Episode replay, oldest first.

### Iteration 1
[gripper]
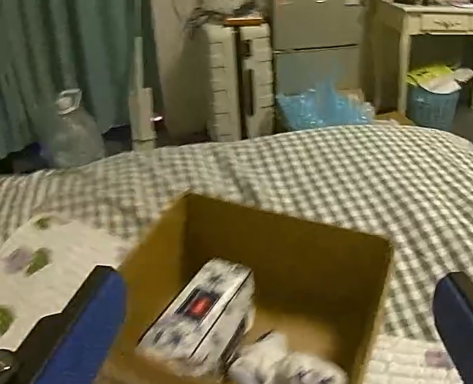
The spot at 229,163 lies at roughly 68.0 centimeters from the camera.
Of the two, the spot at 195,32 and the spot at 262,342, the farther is the spot at 195,32.

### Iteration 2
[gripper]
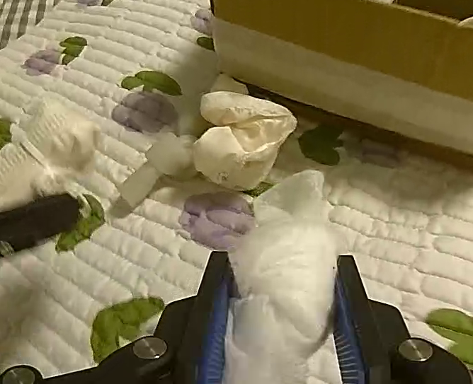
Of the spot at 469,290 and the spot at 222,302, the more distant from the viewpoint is the spot at 469,290.
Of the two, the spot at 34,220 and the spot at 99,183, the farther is the spot at 99,183.
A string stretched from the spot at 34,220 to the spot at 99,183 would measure 13.4 centimeters.
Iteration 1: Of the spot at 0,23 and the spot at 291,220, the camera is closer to the spot at 291,220.
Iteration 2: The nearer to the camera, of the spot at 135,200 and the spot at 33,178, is the spot at 33,178.

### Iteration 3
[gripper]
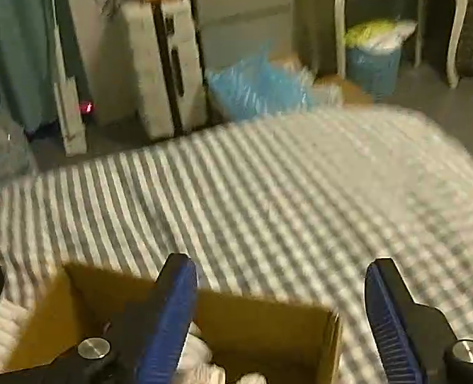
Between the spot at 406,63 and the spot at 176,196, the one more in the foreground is the spot at 176,196.

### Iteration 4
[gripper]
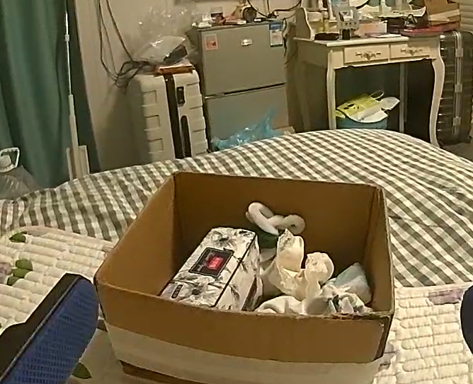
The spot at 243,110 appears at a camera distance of 195.6 centimeters.
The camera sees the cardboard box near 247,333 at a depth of 28.7 centimeters.
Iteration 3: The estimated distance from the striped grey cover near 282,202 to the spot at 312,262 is 9.4 centimeters.
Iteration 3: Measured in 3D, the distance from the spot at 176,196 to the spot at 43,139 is 181.6 centimeters.
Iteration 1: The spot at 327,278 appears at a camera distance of 43.3 centimeters.
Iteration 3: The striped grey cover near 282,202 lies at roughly 50.0 centimeters from the camera.
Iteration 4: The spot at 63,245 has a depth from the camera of 50.3 centimeters.
